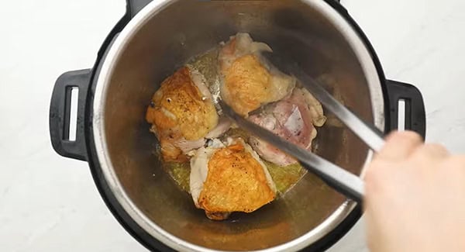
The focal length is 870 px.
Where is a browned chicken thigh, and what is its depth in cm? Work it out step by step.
Location: (181, 114)
Opposite edges: (175, 160), (187, 67)
Size in the image = sqrt((187 - 175)^2 + (160 - 67)^2) = 94 px
Actual size ≈ 9.9 cm
Depth = focal length * actual size / size in the image = 870 * 9.9 / 94 = 91.6 cm
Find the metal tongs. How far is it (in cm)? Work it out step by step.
Location: (306, 157)
Opposite edges: (263, 56), (363, 183)
Size in the image = sqrt((363 - 263)^2 + (183 - 56)^2) = 162 px
Actual size ≈ 13.7 cm
Depth = focal length * actual size / size in the image = 870 * 13.7 / 162 = 73.6 cm
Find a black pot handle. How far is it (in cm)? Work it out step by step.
Location: (65, 114)
Opposite edges: (67, 157), (71, 71)
Size in the image = sqrt((71 - 67)^2 + (157 - 71)^2) = 86 px
Actual size ≈ 8.1 cm
Depth = focal length * actual size / size in the image = 870 * 8.1 / 86 = 81.9 cm
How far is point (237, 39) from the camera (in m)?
0.931
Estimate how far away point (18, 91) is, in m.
0.954
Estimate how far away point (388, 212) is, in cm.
60.5
